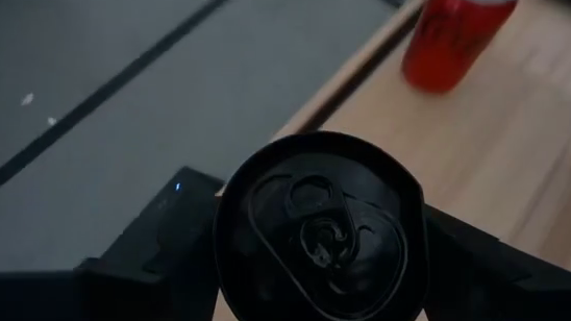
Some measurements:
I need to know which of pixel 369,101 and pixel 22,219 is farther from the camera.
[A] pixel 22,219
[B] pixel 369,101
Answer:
A
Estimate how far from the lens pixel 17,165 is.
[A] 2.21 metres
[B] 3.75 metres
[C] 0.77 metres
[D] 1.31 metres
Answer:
D
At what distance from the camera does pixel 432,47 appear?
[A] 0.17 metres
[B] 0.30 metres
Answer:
B
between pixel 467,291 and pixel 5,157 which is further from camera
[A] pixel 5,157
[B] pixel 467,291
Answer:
A
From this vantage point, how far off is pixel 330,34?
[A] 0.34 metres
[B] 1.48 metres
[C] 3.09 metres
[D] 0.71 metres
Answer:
B
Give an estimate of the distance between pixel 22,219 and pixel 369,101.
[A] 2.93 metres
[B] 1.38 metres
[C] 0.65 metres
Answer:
B
